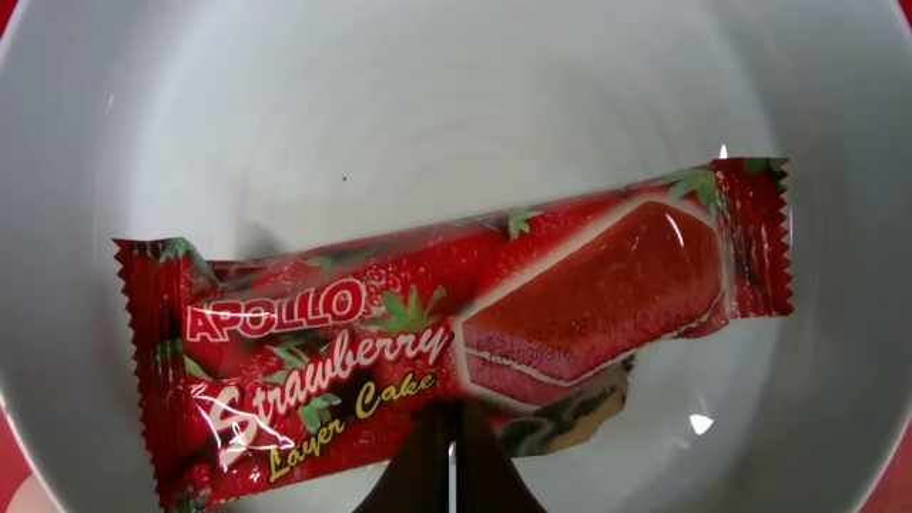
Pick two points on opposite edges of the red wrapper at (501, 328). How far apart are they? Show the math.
Physical size ≈ 13.6 cm
Endpoints: (139, 378), (789, 290)
Size in pixels = sqrt((789 - 139)^2 + (378 - 290)^2) = 656 px
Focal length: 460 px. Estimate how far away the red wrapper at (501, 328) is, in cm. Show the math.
Distance = focal length * physical size / size in pixels = 460 * 13.6 / 656 = 9.5 cm
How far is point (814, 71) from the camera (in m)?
0.099
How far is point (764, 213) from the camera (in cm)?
9.7
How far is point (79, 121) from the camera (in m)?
0.096
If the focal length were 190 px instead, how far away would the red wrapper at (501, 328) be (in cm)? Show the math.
Distance = focal length * physical size / size in pixels = 190 * 13.6 / 656 = 3.9 cm
